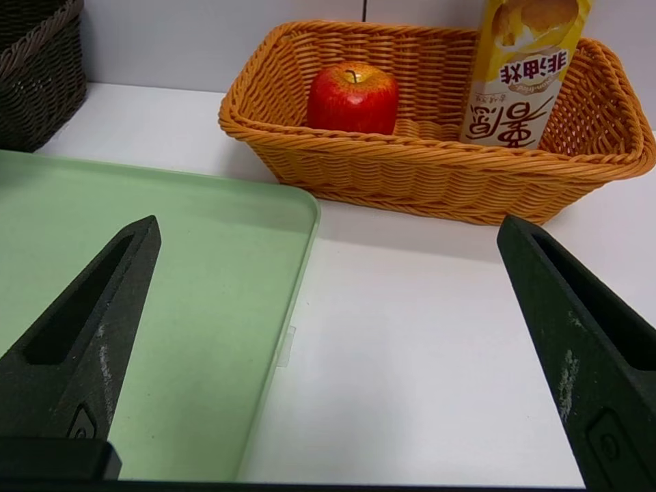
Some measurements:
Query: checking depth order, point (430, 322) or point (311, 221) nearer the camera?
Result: Point (430, 322) is nearer the lens.
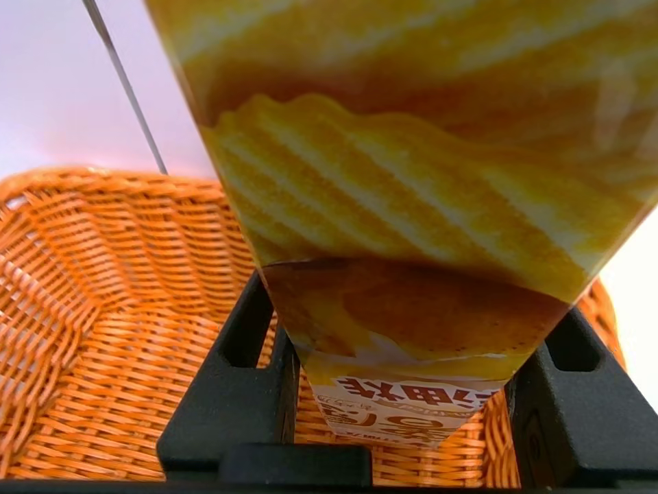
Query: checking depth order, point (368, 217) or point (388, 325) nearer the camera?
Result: Point (368, 217) is nearer the lens.
